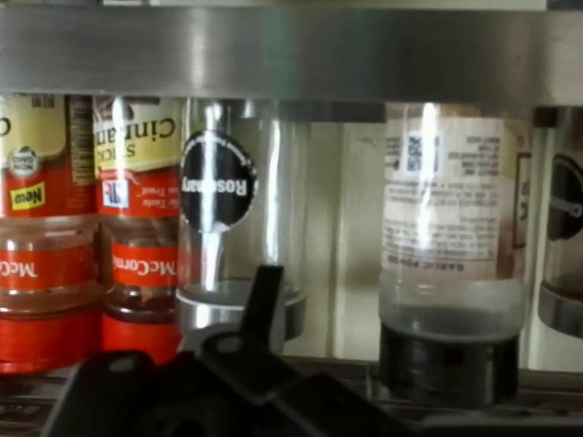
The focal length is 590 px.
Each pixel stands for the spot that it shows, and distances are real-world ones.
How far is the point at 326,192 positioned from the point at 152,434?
0.153 meters

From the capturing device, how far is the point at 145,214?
0.209m

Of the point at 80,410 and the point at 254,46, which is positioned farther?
the point at 254,46

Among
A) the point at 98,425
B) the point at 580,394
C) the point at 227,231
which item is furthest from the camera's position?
the point at 580,394

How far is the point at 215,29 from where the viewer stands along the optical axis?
16.1 cm

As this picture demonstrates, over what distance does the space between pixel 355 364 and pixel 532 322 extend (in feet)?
0.250

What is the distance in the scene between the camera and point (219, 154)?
17.8cm

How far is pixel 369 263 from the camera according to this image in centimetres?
24.8

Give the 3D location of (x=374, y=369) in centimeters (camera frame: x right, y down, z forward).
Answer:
(3.5, 6.4, 24.5)

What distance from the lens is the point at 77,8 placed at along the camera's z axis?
166 millimetres

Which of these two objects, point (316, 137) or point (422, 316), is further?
point (316, 137)

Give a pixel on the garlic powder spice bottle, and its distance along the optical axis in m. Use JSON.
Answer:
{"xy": [453, 205], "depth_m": 0.162}

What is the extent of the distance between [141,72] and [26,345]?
0.113 meters

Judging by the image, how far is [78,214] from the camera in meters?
0.220

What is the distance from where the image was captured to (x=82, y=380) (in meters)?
0.105

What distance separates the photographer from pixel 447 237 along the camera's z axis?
16.3 centimetres

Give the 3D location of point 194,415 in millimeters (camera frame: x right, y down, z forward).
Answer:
(-19, 38, 114)

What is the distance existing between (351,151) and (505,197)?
93 millimetres

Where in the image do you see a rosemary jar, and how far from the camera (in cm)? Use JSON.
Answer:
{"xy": [240, 205], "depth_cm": 17.9}
